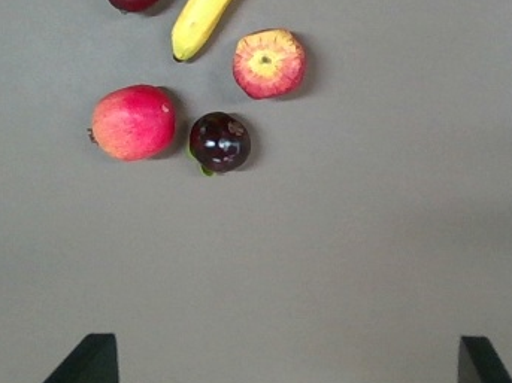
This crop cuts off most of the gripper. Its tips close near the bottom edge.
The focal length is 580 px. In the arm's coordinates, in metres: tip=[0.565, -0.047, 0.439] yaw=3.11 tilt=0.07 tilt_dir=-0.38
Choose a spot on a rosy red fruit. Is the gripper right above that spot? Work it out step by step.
Rosy red fruit: pixel (136, 121)
Where the gripper would land: (343, 180)
Gap right in the image ≈ -0.192 m
Gap up in the image ≈ 0.066 m
Image right, in the arm's axes = (cos(yaw), sin(yaw)) = (cos(3.11), sin(3.11)) = (-1.000, 0.032)
Image up, in the arm's axes = (-sin(yaw), cos(yaw)) = (-0.032, -1.000)
Move = gap right * image right + gap up * image up = -0.192 * (-1.000, 0.032) + 0.066 * (-0.032, -1.000) = (0.190, -0.072) m
Target = tip + move = (0.565, -0.047) + (0.190, -0.072) = (0.755, -0.119) m
Length of the move = sqrt(0.190^2 + (-0.072)^2) = 0.203 m
Lined up (within 0.02 m)? 0.203 >= 0.02, so no
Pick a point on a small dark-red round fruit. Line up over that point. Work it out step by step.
Small dark-red round fruit: pixel (218, 143)
Where the gripper would land: (343, 180)
Gap right in the image ≈ -0.116 m
Gap up in the image ≈ 0.043 m
Image right, in the arm's axes = (cos(yaw), sin(yaw)) = (cos(3.11), sin(3.11)) = (-1.000, 0.032)
Image up, in the arm's axes = (-sin(yaw), cos(yaw)) = (-0.032, -1.000)
Move = gap right * image right + gap up * image up = -0.116 * (-1.000, 0.032) + 0.043 * (-0.032, -1.000) = (0.115, -0.047) m
Target = tip + move = (0.565, -0.047) + (0.115, -0.047) = (0.680, -0.094) m
Length of the move = sqrt(0.115^2 + (-0.047)^2) = 0.124 m
Lined up before moving (within 0.02 m)? 0.124 >= 0.02, so no
